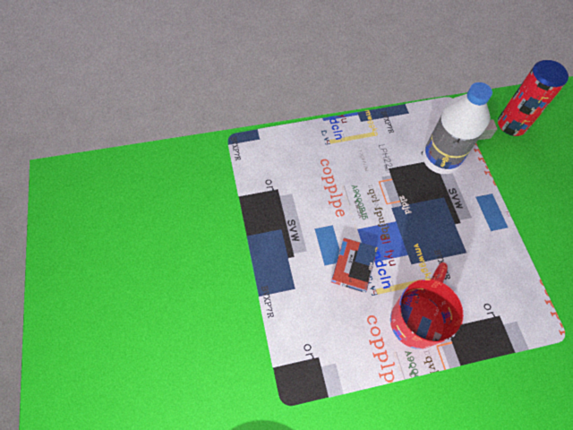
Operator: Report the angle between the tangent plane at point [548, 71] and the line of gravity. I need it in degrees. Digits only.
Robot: 90
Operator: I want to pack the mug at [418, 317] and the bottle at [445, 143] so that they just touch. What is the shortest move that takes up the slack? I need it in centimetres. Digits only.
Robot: 17.6
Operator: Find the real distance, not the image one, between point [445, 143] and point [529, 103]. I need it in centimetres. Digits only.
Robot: 15.9
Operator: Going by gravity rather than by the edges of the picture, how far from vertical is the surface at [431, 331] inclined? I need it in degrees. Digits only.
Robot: 90
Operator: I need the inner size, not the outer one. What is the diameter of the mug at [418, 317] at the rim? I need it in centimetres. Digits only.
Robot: 8.0
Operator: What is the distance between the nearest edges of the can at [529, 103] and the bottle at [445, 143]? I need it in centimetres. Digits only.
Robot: 9.2
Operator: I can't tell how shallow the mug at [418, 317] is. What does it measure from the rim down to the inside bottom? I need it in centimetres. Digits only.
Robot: 6.5
